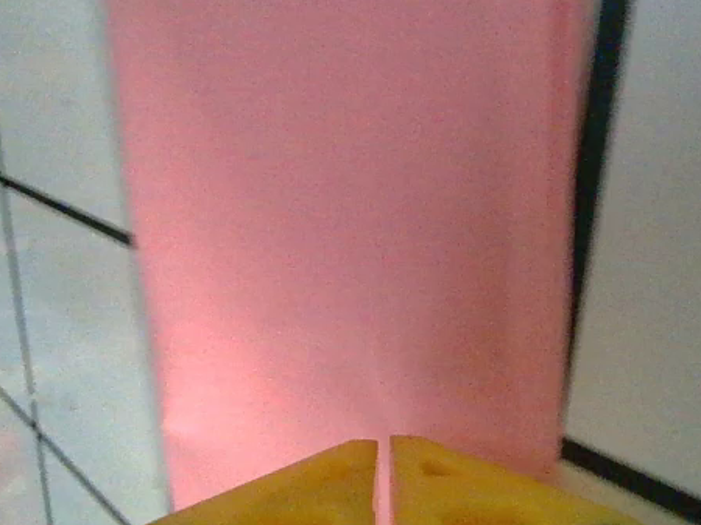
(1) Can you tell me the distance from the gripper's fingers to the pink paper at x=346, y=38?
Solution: approximately 6.6 centimeters
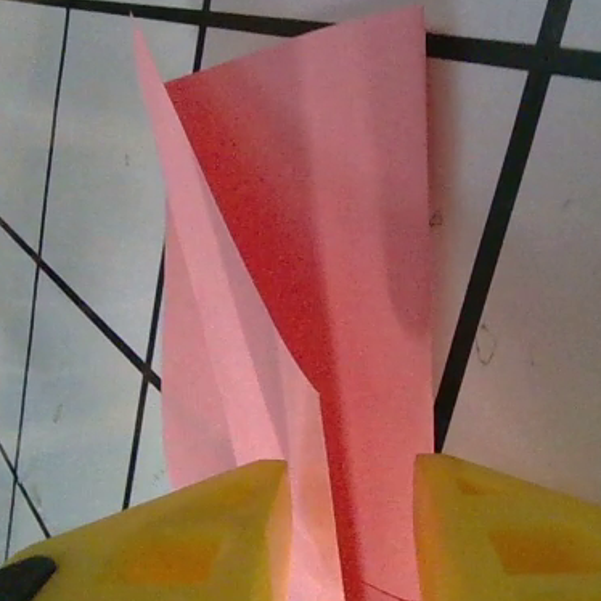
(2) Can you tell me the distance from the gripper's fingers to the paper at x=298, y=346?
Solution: approximately 4.2 centimeters
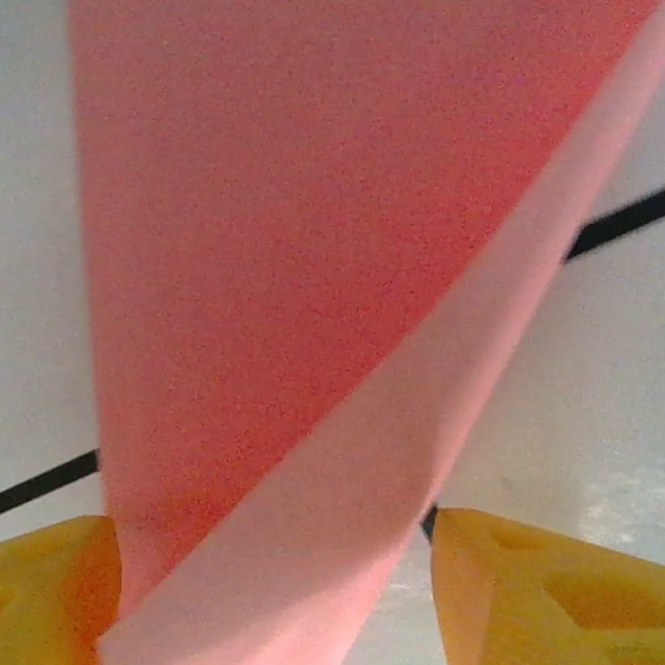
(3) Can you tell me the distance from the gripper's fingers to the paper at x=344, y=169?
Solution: approximately 5.7 centimeters
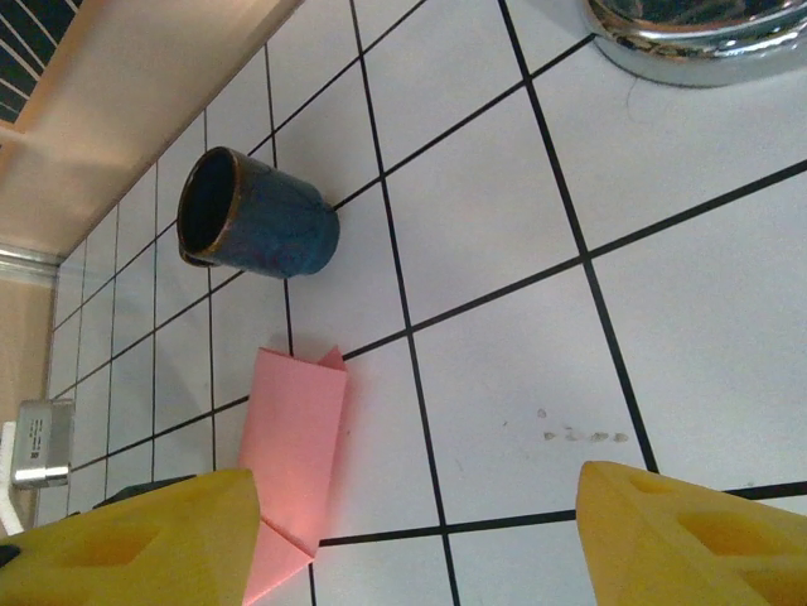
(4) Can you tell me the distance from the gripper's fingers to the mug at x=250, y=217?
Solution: approximately 20.7 centimeters
